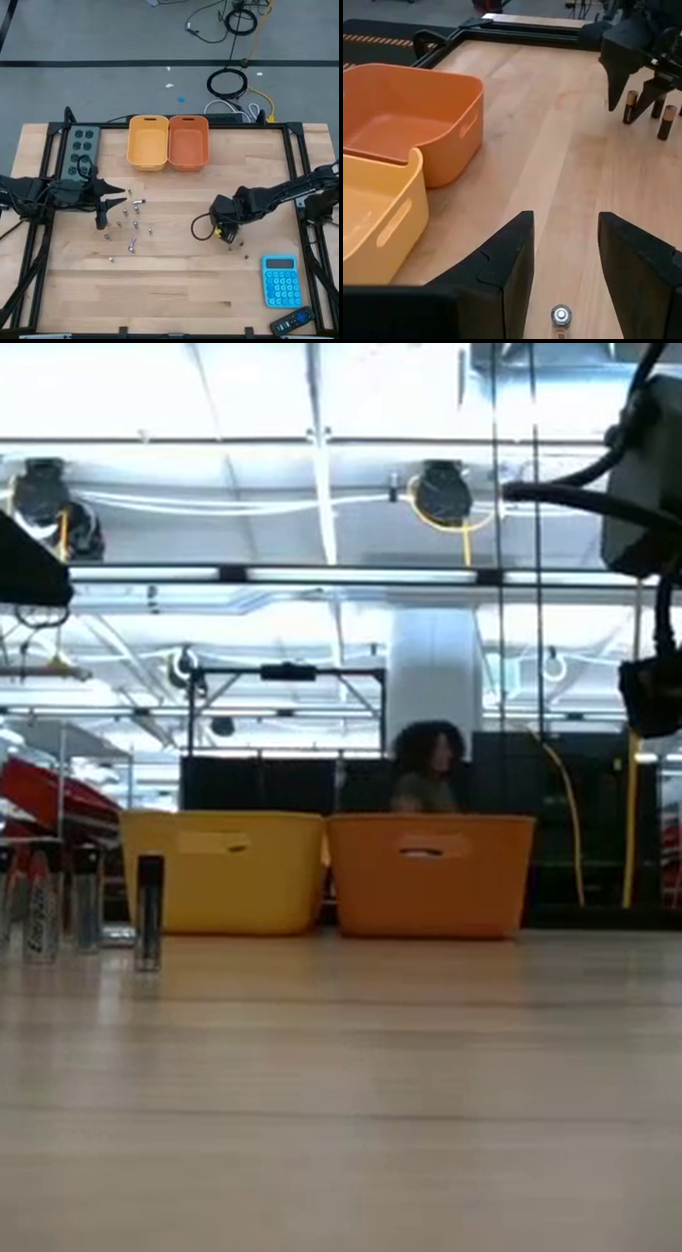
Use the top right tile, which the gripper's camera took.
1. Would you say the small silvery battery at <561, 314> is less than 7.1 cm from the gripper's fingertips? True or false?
false
